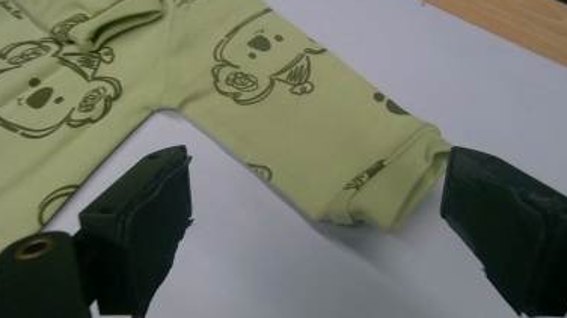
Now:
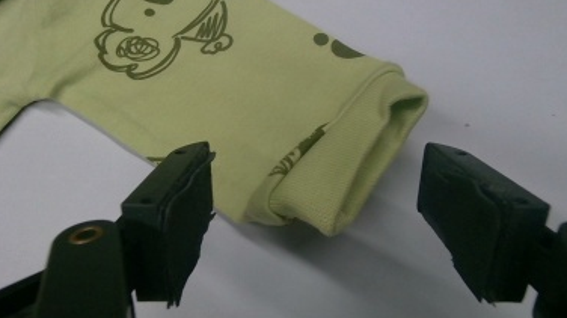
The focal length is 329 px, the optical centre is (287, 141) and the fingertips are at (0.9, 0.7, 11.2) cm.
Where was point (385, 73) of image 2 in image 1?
[429, 131]
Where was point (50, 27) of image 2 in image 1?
[176, 55]
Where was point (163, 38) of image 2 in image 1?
[261, 76]
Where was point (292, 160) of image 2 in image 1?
[363, 181]
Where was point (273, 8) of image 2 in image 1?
[345, 67]
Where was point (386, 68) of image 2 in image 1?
[430, 128]
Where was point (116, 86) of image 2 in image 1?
[226, 107]
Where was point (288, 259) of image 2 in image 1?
[348, 252]
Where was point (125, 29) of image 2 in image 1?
[234, 65]
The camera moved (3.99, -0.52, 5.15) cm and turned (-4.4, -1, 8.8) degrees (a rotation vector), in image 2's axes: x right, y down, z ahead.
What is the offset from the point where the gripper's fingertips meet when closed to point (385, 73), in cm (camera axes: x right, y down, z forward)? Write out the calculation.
Same point in image 1: (429, 131)
Lens distortion: small
With the camera's turn undone = (429, 131) rotated by (4.4, 1, -8.8) degrees = (432, 83)
Parallax in x = 432 - 385 = 47 px
Pixels from centre = 432 - 287 = 145 px
Depth = (focal length * move right - pixels from centre * move ahead) / parallax = (329 * 3.99 - 145 * 5.15) / 47 = (1312.71 - 746.75) / 47 = 565.96 / 47 = 12.0 cm
Right of the camera = (x - centre x) * depth / focal length = (385 - 287) * 12.0 / 329 = 3.6 cm
Down from the camera = (y - centre y) * depth / focal length = (73 - 141) * 12.0 / 329 = -2.5 cm
From the fingertips = (right, down, depth) - fingertips = (3.6, -2.5, 12.0) - (0.9, 0.7, 11.2) = (2.7, -3.2, 0.8) cm
Is that point where the fingertips would close? no
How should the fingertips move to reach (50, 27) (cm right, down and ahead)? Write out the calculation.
Same point in image 1: (176, 55)
Lens distortion: small
With the camera's turn undone = (176, 55) rotated by (4.4, 1, -8.8) degrees = (166, 46)
Parallax in x = 166 - 50 = 116 px
Pixels from centre = 166 - 287 = -121 px
Depth = (focal length * move right - pixels from centre * move ahead) / parallax = (329 * 3.99 - (-121) * 5.15) / 116 = (1312.71 - (-623.15)) / 116 = 1935.86 / 116 = 16.7 cm
Right of the camera ~ -12.2 cm
Down from the camera ~ -5.8 cm
From the fingertips = (right, down, depth) - fingertips = (-12.2, -5.8, 16.7) - (0.9, 0.7, 11.2) = (-13.1, -6.5, 5.5) cm
Is that point where the fingertips would close? no
